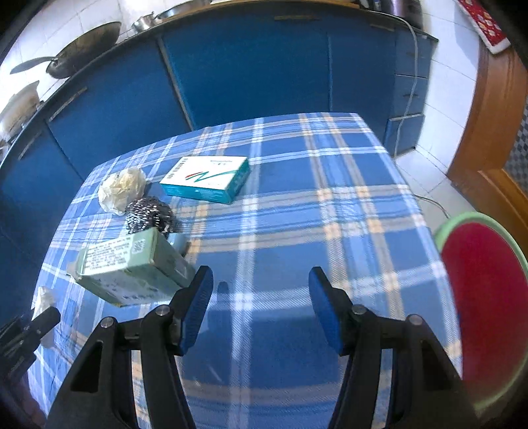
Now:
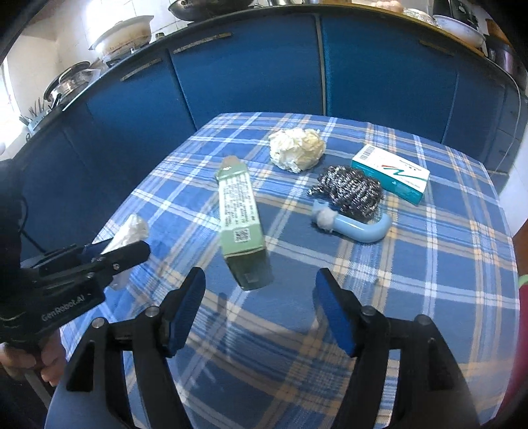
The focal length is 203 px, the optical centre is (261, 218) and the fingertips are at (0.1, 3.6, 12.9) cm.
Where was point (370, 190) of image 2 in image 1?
[145, 218]
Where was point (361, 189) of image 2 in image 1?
[139, 220]
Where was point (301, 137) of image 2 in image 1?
[109, 185]
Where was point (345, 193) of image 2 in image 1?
[132, 228]
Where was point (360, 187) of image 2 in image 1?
[138, 218]
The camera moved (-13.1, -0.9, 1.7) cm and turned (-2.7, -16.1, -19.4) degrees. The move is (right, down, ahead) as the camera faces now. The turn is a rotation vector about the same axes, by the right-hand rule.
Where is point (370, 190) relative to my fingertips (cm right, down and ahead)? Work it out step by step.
Same point in image 1: (145, 218)
Lens distortion: too large to triangulate
Depth ≈ 14.7 cm
Right of the camera ≈ 8.8 cm
Down from the camera ≈ -2.3 cm
From the fingertips = (right, down, depth) - fingertips = (8.8, -2.3, 14.7) - (0.1, 3.6, 12.9) = (8.7, -5.9, 1.8) cm
Would closing now pinch that exact spot? no
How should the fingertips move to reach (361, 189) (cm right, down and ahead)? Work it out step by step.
Same point in image 1: (139, 220)
Lens distortion: too large to triangulate
Depth ≈ 15.0 cm
Right of the camera ≈ 8.1 cm
Down from the camera ≈ -2.3 cm
From the fingertips = (right, down, depth) - fingertips = (8.1, -2.3, 15.0) - (0.1, 3.6, 12.9) = (8.0, -5.9, 2.1) cm
Would closing now pinch that exact spot? no
